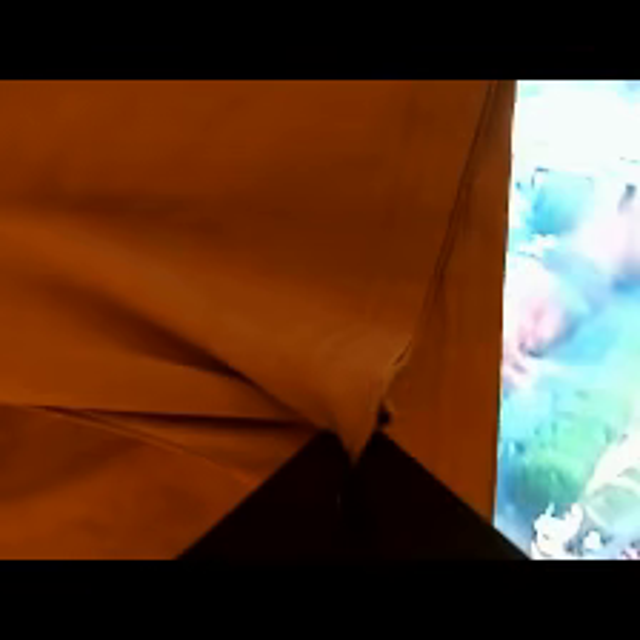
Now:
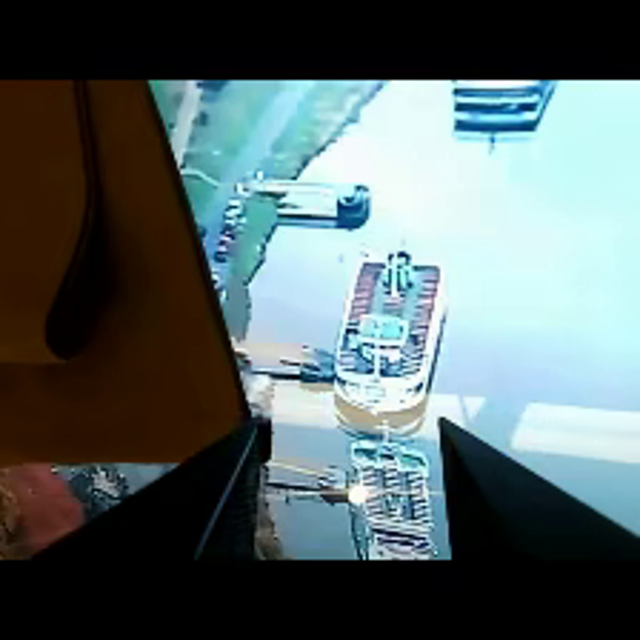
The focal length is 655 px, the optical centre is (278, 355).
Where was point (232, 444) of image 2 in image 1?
on the gripper
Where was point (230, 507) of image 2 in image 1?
on the gripper
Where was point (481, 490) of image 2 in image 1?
on the gripper
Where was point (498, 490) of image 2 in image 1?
on the gripper
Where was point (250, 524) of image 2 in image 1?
on the gripper
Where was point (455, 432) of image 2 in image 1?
on the gripper
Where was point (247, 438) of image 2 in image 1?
on the gripper
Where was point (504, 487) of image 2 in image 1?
on the gripper
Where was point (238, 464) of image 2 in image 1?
on the gripper
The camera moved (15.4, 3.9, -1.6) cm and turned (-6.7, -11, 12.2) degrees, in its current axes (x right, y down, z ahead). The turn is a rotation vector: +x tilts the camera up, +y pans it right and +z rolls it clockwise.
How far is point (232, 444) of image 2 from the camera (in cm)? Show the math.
Same point in image 1: it moves with the camera, so can't triangulate
Estimated depth ≈ 14.5 cm
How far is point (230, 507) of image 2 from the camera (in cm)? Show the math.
Same point in image 1: it moves with the camera, so can't triangulate
Estimated depth ≈ 12.8 cm
